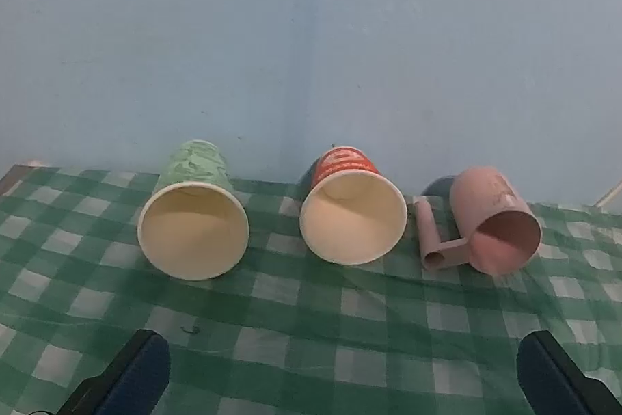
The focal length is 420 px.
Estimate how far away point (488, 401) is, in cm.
26.1
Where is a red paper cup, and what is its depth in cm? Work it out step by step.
Pixel: (353, 207)
Opposite edges: (309, 249), (383, 176)
Size in pixels = sqrt((383 - 309)^2 + (249 - 176)^2) = 104 px
Real size ≈ 8.8 cm
Distance from the camera = focal length * real size / size in pixels = 420 * 8.8 / 104 = 35.5 cm
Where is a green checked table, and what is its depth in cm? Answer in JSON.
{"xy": [317, 405], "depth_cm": 24.8}
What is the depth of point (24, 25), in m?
0.335
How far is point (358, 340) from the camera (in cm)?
29.8
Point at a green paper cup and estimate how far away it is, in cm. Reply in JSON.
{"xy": [194, 221], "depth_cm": 34.3}
